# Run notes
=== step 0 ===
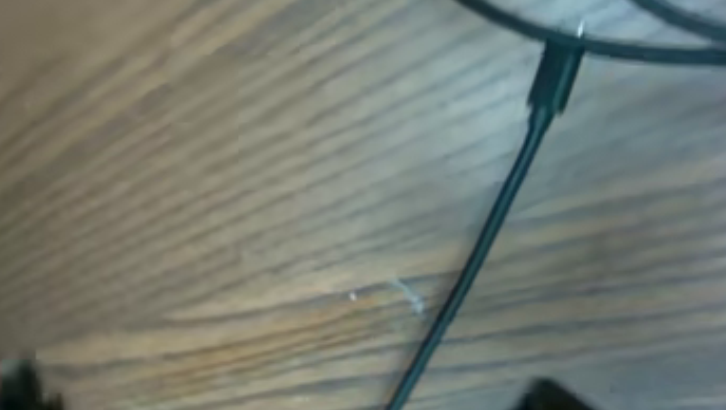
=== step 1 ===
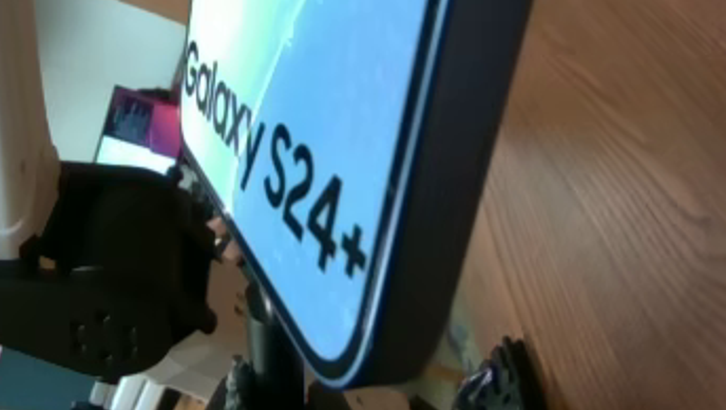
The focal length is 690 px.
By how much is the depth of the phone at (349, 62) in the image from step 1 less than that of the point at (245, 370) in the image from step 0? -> 205 mm
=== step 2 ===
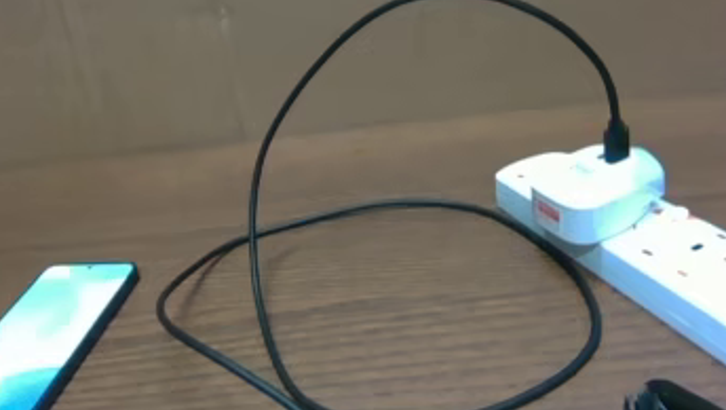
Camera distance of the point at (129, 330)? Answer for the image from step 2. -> 413 mm
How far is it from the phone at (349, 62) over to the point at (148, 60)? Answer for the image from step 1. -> 3592 mm
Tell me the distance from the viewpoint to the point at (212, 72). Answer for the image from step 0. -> 259 mm
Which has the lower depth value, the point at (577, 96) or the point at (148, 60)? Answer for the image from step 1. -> the point at (577, 96)
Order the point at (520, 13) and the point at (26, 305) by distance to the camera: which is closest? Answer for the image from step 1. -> the point at (520, 13)
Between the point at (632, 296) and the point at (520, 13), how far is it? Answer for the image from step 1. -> 529 mm
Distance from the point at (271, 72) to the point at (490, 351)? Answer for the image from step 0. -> 125 mm
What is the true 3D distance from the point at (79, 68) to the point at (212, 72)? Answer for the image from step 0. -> 65 mm
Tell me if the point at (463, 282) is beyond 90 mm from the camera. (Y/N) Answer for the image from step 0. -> Y
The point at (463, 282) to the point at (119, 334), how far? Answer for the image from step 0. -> 144 mm
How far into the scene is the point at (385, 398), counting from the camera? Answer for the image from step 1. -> 436 mm
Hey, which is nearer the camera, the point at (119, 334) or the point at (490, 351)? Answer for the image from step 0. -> the point at (490, 351)
